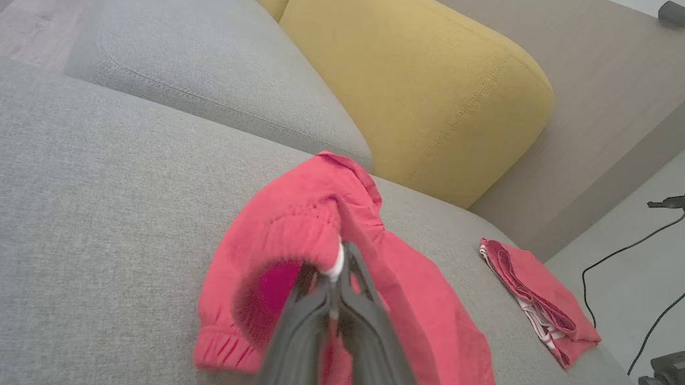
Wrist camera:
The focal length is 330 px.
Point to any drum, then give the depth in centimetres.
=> I don't see any drum in this image.
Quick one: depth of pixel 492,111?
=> 70 cm.
